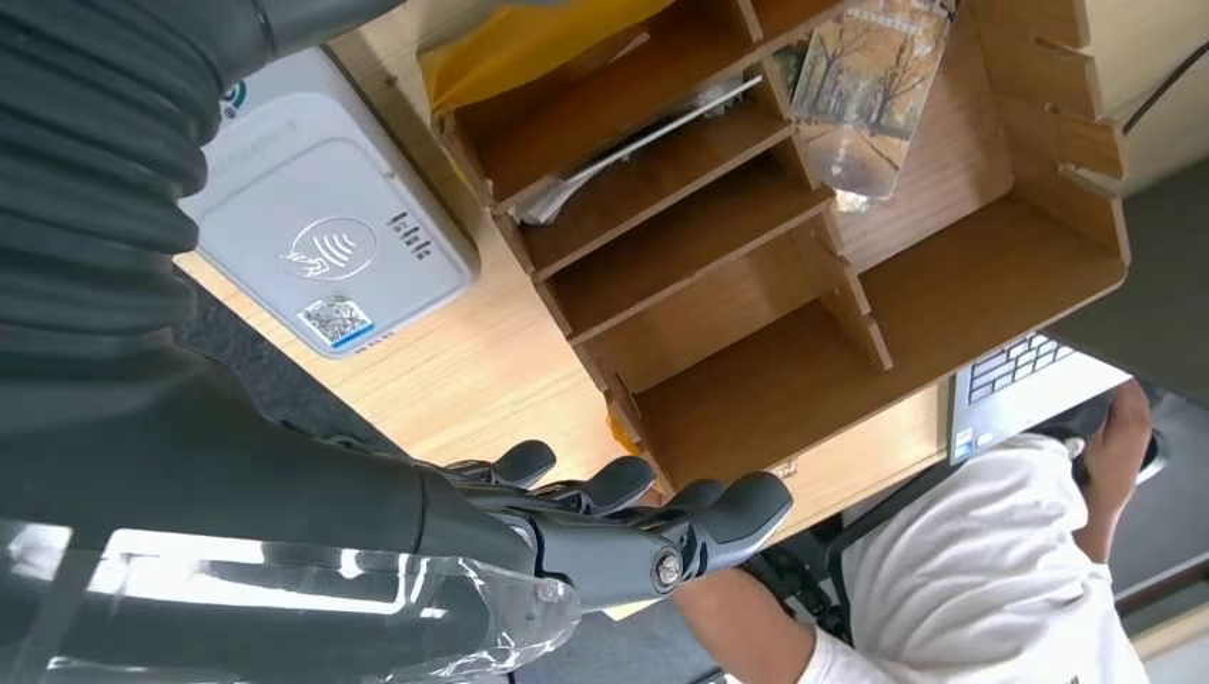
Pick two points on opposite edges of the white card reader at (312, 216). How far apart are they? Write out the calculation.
Actual size ≈ 8.3 cm
Endpoints: (231, 277), (398, 153)
Size in pixels = sqrt((398 - 231)^2 + (277 - 153)^2) = 208 px
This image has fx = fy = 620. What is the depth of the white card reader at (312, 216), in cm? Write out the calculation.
Depth = focal length * actual size / size in pixels = 620 * 8.3 / 208 = 24.7 cm
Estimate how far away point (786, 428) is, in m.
0.237
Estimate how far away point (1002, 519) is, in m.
0.730
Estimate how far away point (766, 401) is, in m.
0.249
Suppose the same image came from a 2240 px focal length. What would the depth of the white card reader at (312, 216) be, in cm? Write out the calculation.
Depth = focal length * actual size / size in pixels = 2240 * 8.3 / 208 = 89.4 cm
